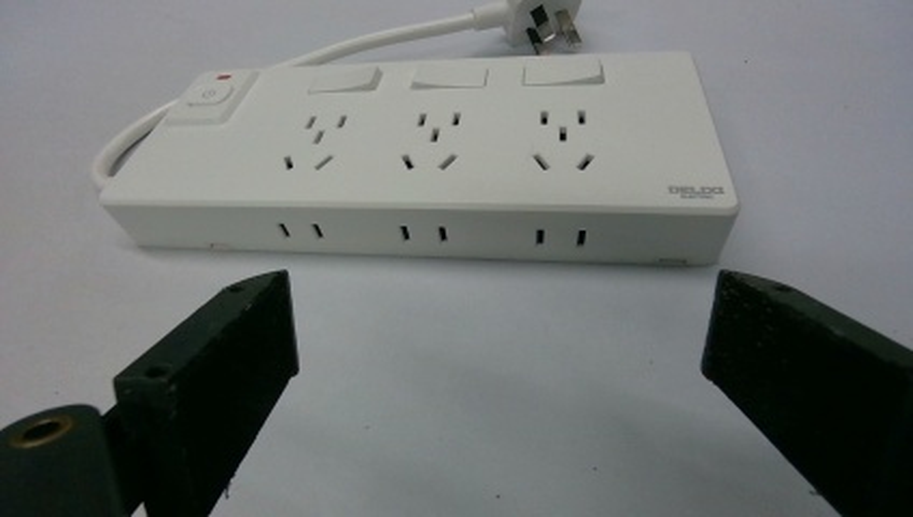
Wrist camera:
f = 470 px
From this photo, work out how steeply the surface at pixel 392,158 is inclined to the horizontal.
approximately 1 degree
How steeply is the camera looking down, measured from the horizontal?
approximately 52 degrees
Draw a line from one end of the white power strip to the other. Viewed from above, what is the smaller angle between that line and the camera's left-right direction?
approximately 7 degrees
